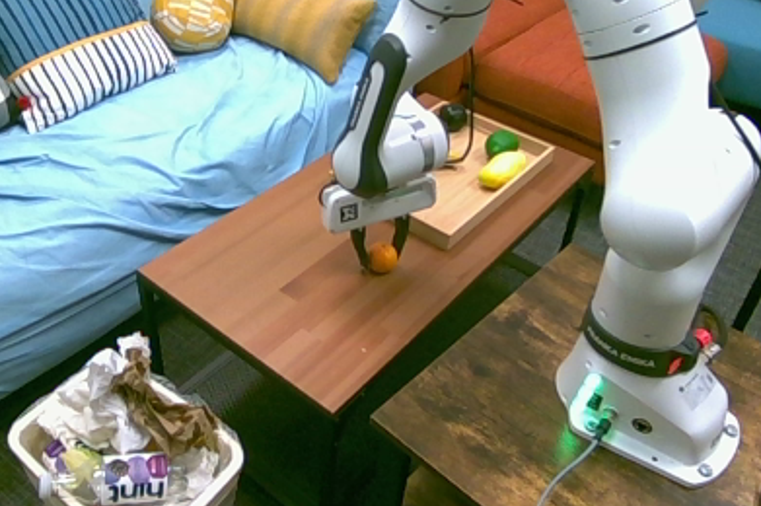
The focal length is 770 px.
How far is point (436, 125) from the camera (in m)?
1.127
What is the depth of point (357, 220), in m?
1.275
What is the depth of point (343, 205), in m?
1.252
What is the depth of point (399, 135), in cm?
109.9
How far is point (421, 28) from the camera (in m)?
0.970
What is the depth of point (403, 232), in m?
1.330
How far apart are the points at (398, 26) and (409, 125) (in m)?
0.172
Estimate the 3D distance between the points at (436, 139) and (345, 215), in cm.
22.1
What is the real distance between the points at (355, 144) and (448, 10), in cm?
23.2
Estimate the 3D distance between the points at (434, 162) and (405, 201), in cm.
17.3
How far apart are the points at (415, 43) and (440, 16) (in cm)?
4.6
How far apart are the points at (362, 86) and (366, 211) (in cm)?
21.9
